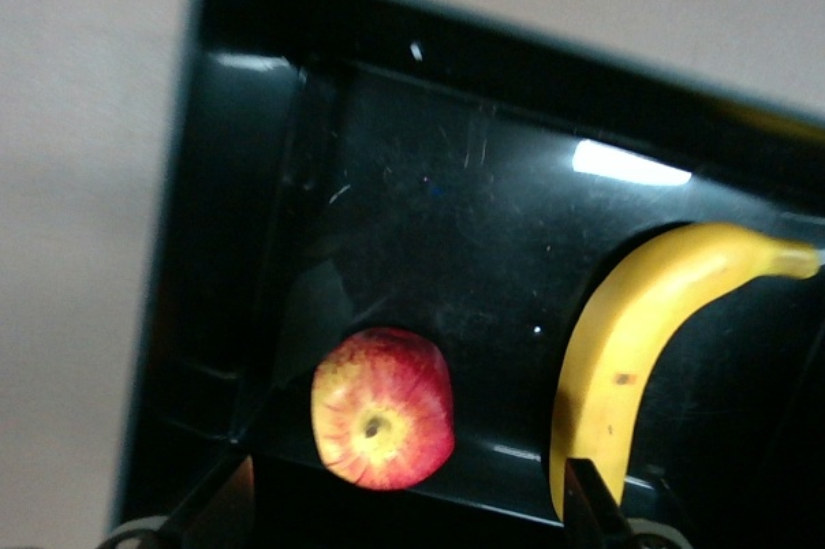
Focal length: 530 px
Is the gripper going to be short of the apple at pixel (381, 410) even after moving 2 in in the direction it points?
Yes.
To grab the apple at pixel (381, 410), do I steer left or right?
Left.
